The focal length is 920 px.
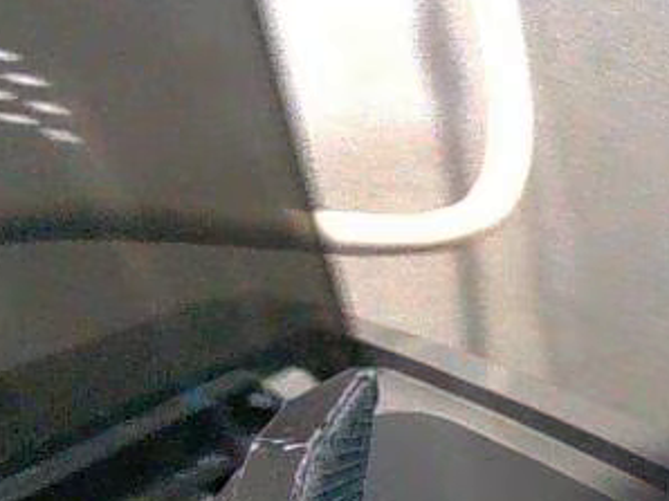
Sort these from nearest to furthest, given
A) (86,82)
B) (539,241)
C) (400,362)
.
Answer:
1. (86,82)
2. (400,362)
3. (539,241)

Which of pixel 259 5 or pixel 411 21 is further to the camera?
pixel 411 21

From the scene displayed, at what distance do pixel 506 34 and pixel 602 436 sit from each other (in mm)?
316

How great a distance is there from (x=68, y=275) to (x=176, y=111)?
6.6 centimetres

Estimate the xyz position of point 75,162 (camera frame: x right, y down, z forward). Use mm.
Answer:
(-82, -28, 308)

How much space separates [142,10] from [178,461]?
0.153m

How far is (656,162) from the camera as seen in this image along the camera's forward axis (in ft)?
2.075

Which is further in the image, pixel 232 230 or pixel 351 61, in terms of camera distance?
pixel 351 61

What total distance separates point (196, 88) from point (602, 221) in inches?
17.23

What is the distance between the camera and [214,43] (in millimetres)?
326

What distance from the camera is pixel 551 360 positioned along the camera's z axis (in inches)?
29.79

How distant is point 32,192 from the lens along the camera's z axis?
0.303 m

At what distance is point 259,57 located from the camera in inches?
13.24

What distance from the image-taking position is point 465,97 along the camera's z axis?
67.4 cm

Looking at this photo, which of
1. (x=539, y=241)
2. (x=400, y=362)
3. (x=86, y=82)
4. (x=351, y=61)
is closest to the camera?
(x=86, y=82)

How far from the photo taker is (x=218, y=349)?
34.5 cm

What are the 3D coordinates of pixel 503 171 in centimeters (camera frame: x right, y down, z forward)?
(9.5, -4.4, 50.2)

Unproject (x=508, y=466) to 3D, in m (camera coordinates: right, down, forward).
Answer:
(0.059, 0.074, 0.303)

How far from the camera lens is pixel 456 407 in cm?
32.6

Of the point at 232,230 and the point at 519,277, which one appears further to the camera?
the point at 519,277

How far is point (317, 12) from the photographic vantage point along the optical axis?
1.925 feet

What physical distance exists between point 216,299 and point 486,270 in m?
0.399

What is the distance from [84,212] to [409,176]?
36.8 cm
